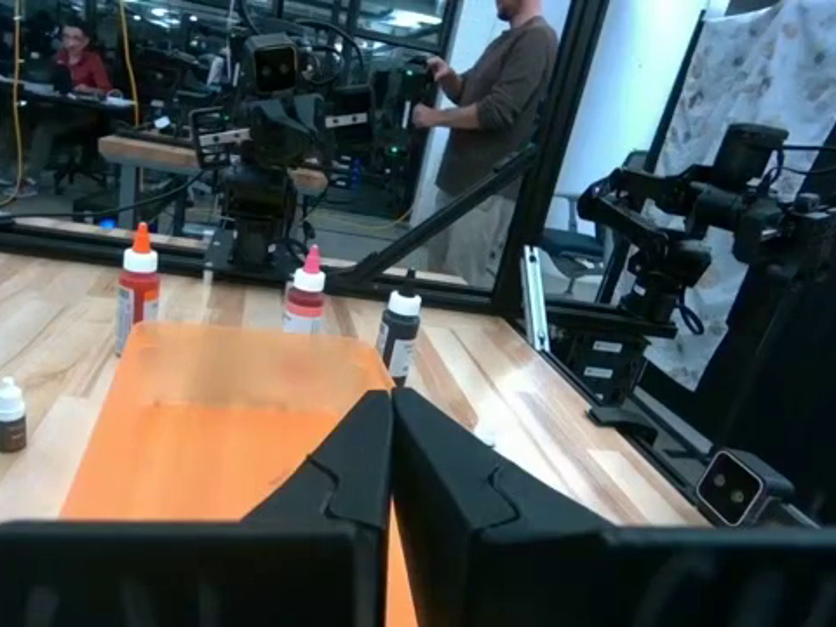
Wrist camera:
- gripper tip distance to the red bottle at pixel (305, 302) (centimeters): 41.4
- gripper lateral delta to the orange-tipped bottle at pixel (138, 284) (centimeters; positive means right): -18.7
- fingertip approach offset of the orange-tipped bottle at pixel (138, 284) (centimeters): 37.1
